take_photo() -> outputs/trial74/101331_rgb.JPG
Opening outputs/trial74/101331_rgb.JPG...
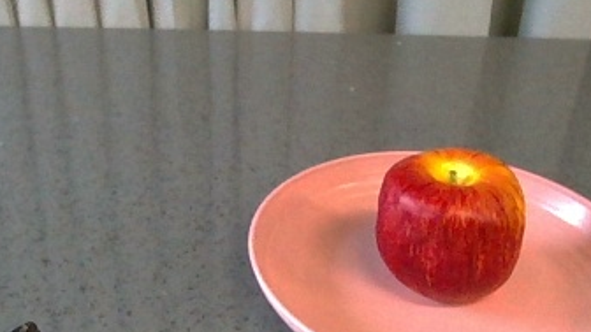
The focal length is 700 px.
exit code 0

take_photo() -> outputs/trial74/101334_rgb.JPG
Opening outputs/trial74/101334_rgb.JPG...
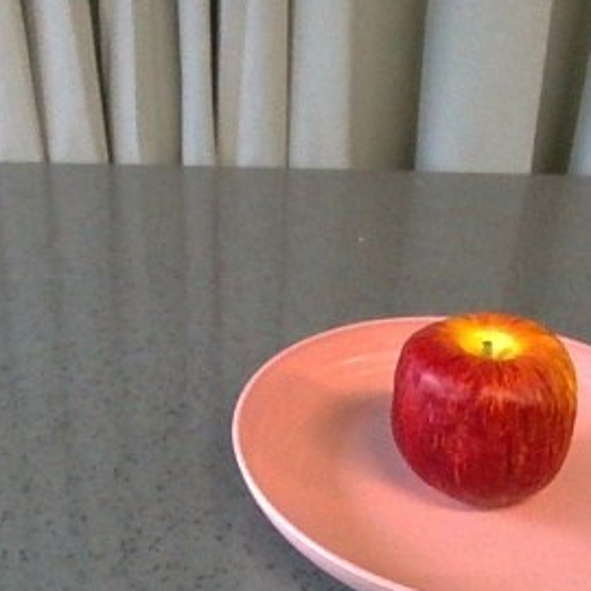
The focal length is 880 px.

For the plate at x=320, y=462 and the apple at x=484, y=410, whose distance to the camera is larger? the plate
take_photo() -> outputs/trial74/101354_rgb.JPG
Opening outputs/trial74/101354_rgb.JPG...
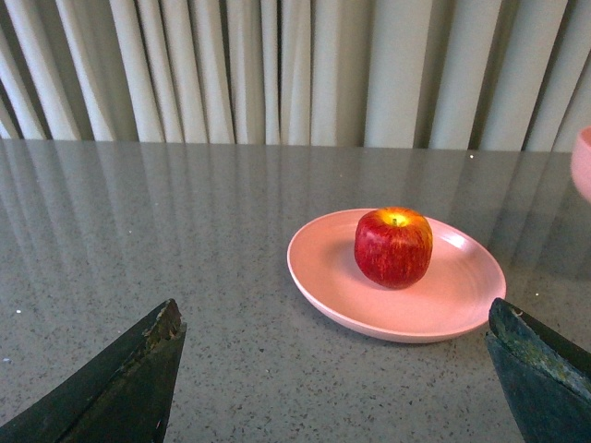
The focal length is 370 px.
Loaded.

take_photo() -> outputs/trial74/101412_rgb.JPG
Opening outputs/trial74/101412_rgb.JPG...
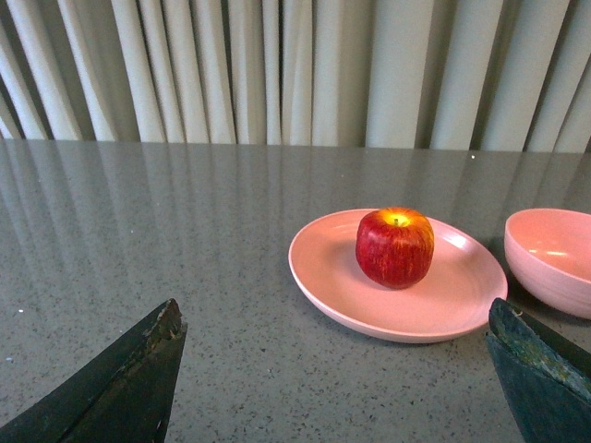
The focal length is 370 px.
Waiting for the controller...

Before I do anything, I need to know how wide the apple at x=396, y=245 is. 65 millimeters
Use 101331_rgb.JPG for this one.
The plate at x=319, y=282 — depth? 352 millimeters
